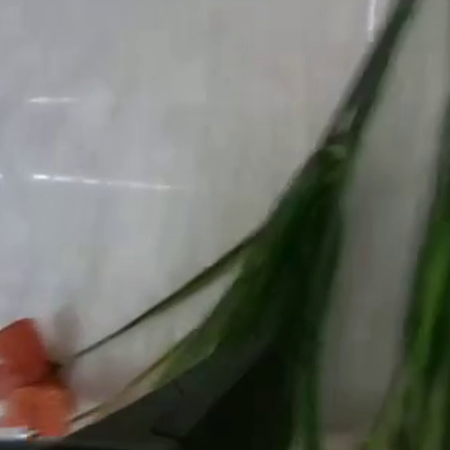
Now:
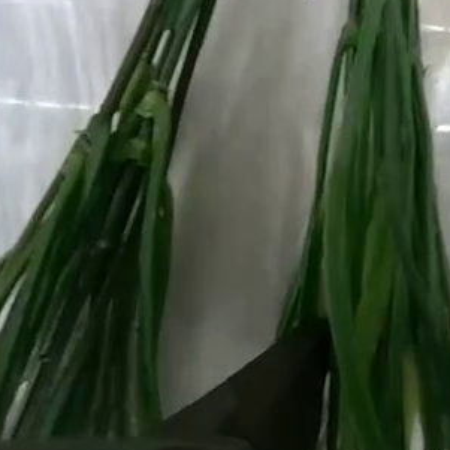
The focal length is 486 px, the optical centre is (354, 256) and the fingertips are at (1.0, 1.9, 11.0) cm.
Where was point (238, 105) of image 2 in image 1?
[385, 162]
